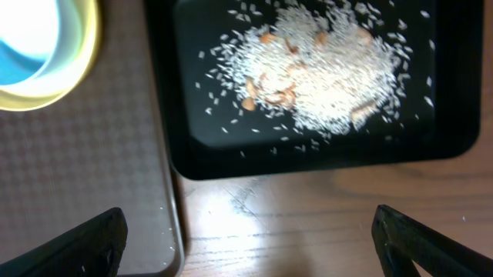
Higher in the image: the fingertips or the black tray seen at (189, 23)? the black tray seen at (189, 23)
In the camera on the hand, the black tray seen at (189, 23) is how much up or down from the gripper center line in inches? up 2.8 inches
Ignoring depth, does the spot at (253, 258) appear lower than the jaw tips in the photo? yes
